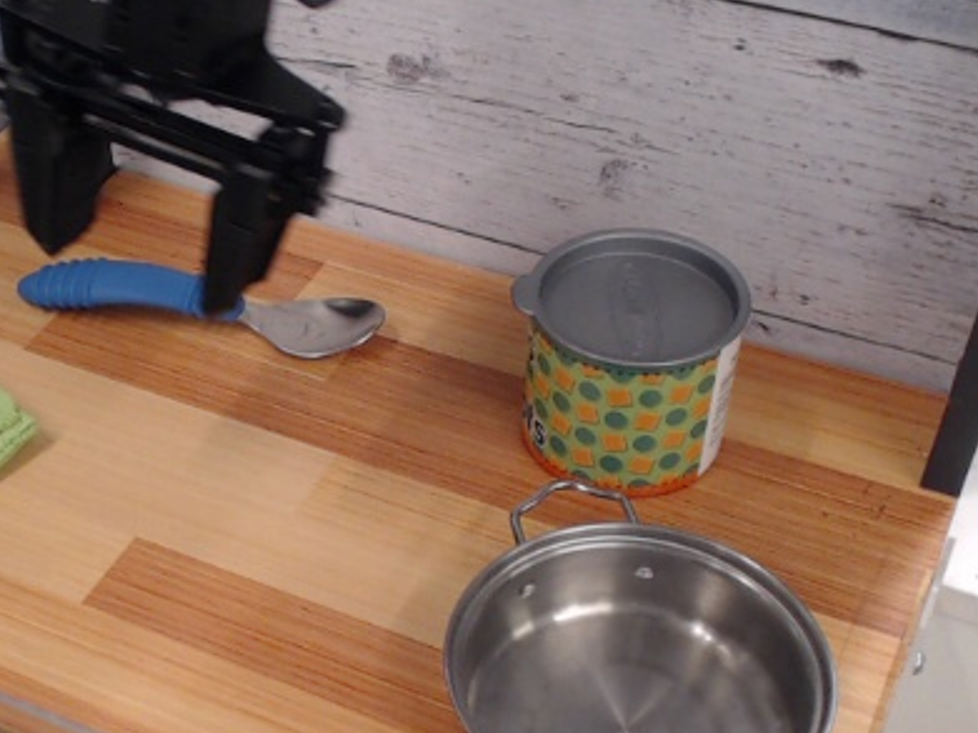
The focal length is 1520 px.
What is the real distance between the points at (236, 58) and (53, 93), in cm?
5.1
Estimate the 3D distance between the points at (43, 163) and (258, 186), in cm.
6.6
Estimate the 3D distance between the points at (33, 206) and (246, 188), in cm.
7.1
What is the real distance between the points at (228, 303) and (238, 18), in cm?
7.6
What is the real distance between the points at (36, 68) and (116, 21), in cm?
3.6
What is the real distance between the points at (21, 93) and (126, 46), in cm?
3.6
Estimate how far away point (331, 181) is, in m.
0.406
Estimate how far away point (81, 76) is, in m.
0.423
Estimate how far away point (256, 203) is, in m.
0.400
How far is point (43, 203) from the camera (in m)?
0.429
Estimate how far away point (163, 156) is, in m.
0.414
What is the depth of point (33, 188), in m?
0.427
